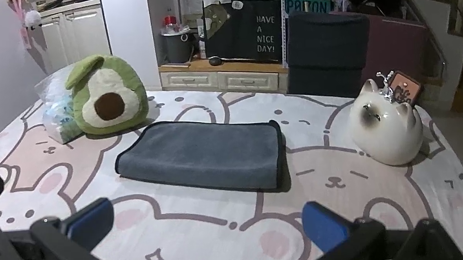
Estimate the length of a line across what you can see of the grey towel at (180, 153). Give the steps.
Real size ≈ 30.4 cm
Edge pixels: (121, 153), (284, 155)
Size in pixels = √((284 - 121)² + (155 - 153)²) = 163 px
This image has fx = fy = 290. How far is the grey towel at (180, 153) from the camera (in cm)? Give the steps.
Depth = focal length · real size / size in pixels = 290 · 30.4 / 163 = 54.1 cm
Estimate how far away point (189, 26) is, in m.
2.456
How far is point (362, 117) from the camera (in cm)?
50.7
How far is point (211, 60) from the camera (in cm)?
232.8
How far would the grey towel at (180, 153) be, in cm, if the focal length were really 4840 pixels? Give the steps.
Depth = focal length · real size / size in pixels = 4840 · 30.4 / 163 = 902.7 cm
